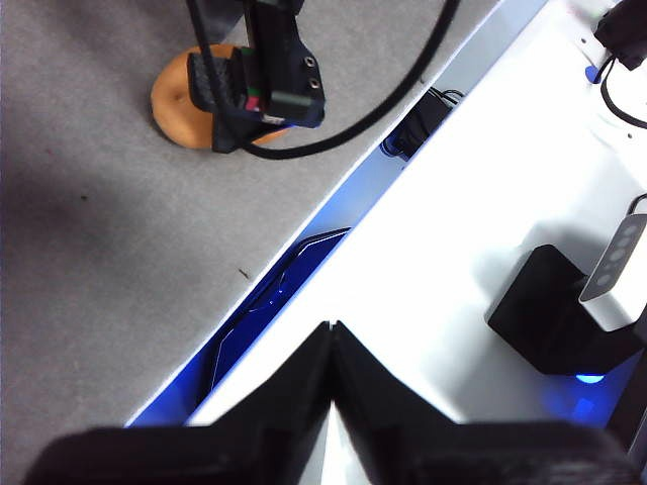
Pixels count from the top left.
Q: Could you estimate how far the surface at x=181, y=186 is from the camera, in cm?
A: around 30.1 cm
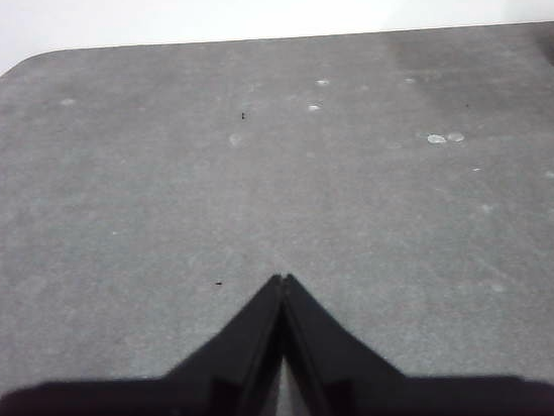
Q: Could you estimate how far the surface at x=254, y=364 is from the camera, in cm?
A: around 8.4 cm
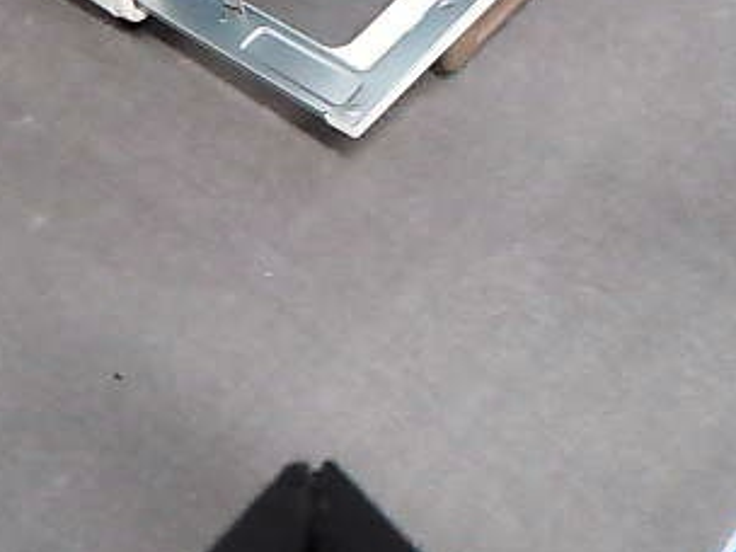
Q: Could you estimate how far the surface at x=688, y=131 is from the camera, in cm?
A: around 53.8 cm
